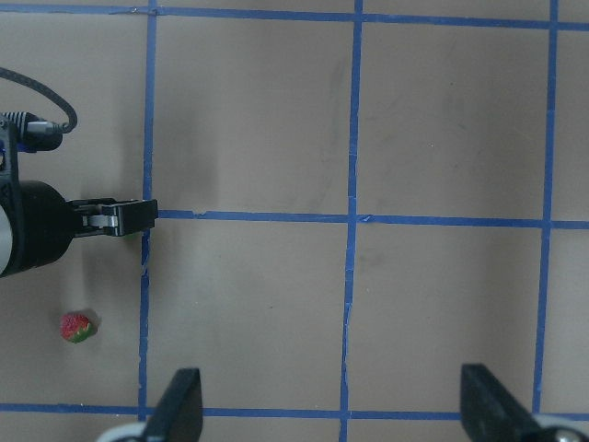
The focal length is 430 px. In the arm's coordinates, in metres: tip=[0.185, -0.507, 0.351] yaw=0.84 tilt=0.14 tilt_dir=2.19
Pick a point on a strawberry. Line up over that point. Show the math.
Strawberry: pixel (76, 327)
Where the gripper would land: (301, 280)
Gap right in the image: about -0.257 m
Gap up in the image: about -0.045 m
Image right, in the arm's axes = (cos(yaw), sin(yaw)) = (cos(0.84), sin(0.84)) = (0.667, 0.745)
Image up, in the arm's axes = (-sin(yaw), cos(yaw)) = (-0.745, 0.667)
Move = gap right * image right + gap up * image up = -0.257 * (0.667, 0.745) + (-0.045) * (-0.745, 0.667) = (-0.138, -0.221) m
Goal = tip + move = (0.185, -0.507) + (-0.138, -0.221) = (0.047, -0.728) m
Distance to move = sqrt((-0.138)^2 + (-0.221)^2) = 0.261 m
Lined up already (within 0.02 m)? 0.261 >= 0.02, so no
